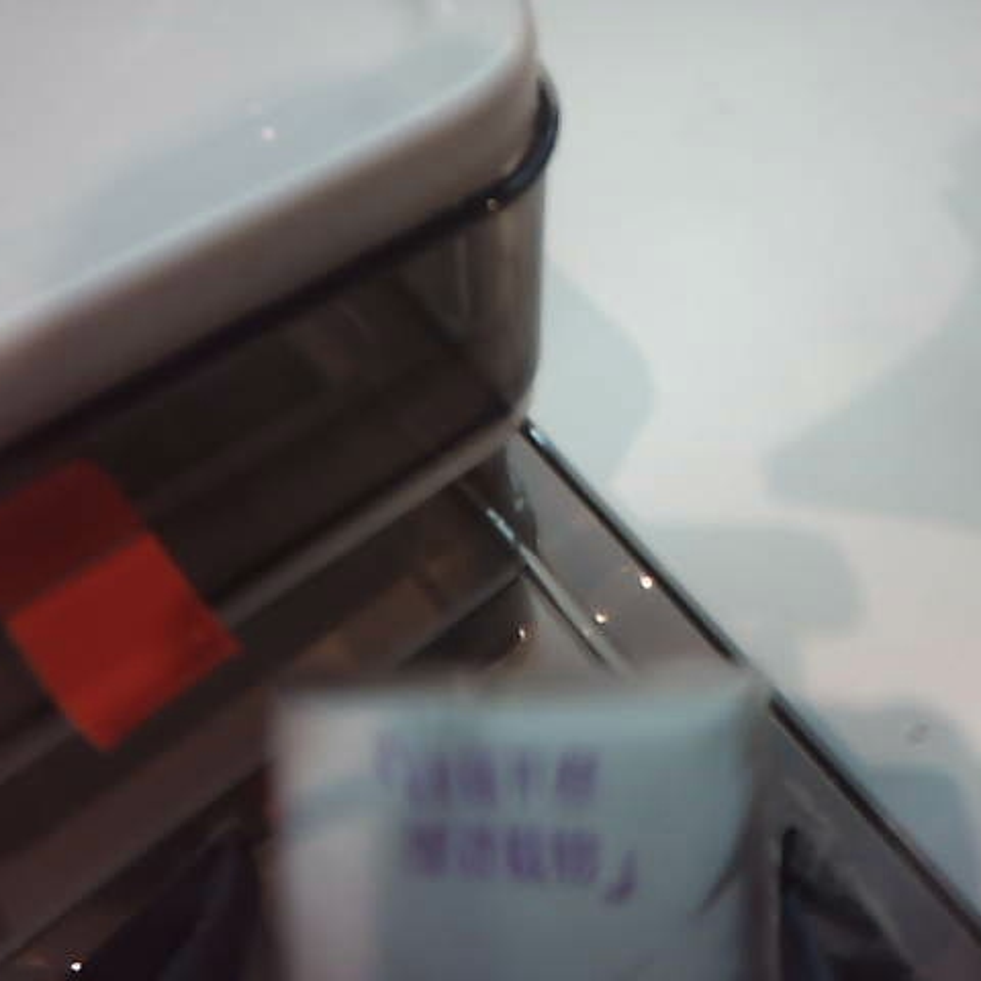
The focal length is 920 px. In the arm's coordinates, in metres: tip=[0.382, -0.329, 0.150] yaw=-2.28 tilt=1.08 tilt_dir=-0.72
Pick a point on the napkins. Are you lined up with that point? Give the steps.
Napkins: at (530, 838)
Where the gripper would land if lowered vertically: (515, 864)
Offset right in the image: about 0.001 m
Offset up in the image: about 0.002 m
Image right, in the arm's axes = (cos(yaw), sin(yaw)) = (cos(-2.28), sin(-2.28)) = (-0.651, -0.759)
Image up, in the arm's axes = (-sin(yaw), cos(yaw)) = (0.759, -0.651)
Move = offset right * image right + offset up * image up = 0.001 * (-0.651, -0.759) + 0.002 * (0.759, -0.651) = (0.001, -0.002) m
Target = tip + move = (0.382, -0.329) + (0.001, -0.002) = (0.383, -0.331) m
Length of the move = sqrt(0.001^2 + (-0.002)^2) = 0.002 m
Lined up (within 0.02 m)? 0.002 < 0.02, so yes
